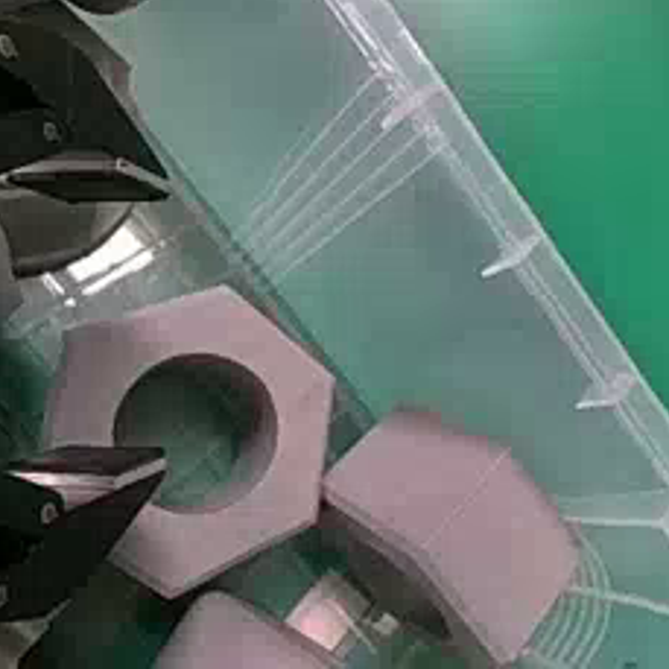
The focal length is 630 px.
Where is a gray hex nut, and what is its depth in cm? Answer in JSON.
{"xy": [445, 521], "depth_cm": 18.9}
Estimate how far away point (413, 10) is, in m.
0.360
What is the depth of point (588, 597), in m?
0.238
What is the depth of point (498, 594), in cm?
19.4
